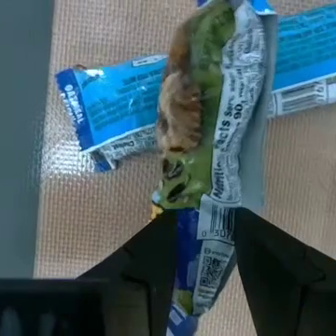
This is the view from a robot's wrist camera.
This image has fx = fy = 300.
Vertical misalignment, gripper frame, to the green-and-white wrapped bar near (210, 159): how much and which way? A rough figure will do.
26 mm up

Say the move that gets the fingers lined up with the blue bar near (322, 51). A rough figure will do.
42 mm right and 59 mm up

In the direction the gripper is pointing, how far off is the blue bar near (322, 51)? A rough figure will do.
roughly 22 mm

